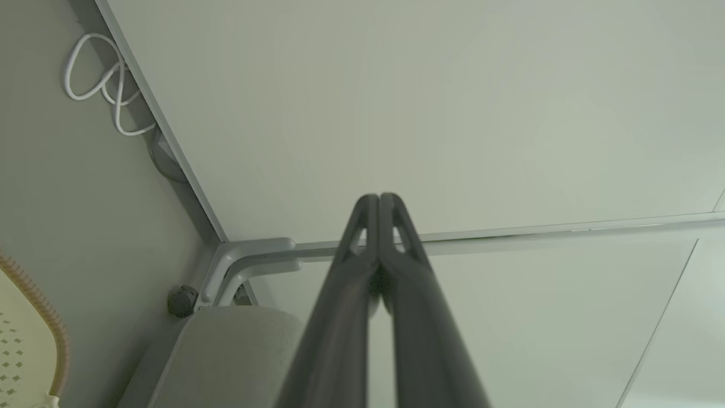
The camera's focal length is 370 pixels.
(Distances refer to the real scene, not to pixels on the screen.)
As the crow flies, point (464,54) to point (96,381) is 32 in.
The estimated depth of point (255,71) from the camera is 26 in.
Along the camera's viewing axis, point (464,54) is 24 in out.
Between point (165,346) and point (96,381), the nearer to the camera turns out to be point (96,381).
